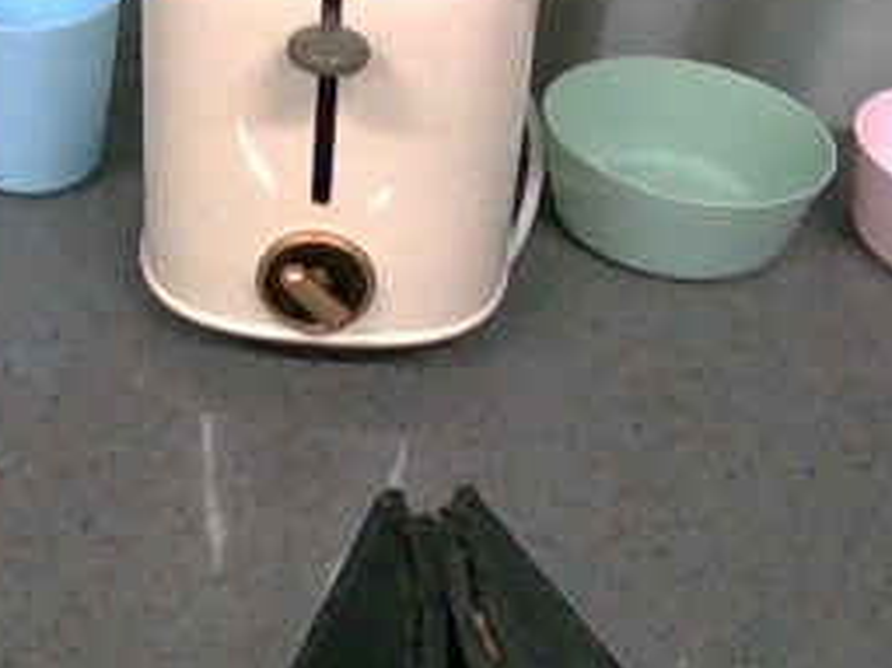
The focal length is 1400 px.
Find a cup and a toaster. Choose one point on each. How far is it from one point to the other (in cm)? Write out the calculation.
Cup: pixel (22, 141), depth ≈ 56.9 cm
Toaster: pixel (341, 131), depth ≈ 43.6 cm
Difference across the image ≈ 12.4 cm
Depth difference = 56.9 − 43.6 = 13.3 cm
Straight-line distance = √(difference across the image² + depth difference²) = √(12.4² + 13.3²) = 18.2 cm
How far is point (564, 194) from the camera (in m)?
0.569
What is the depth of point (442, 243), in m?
0.464
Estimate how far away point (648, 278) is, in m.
0.560
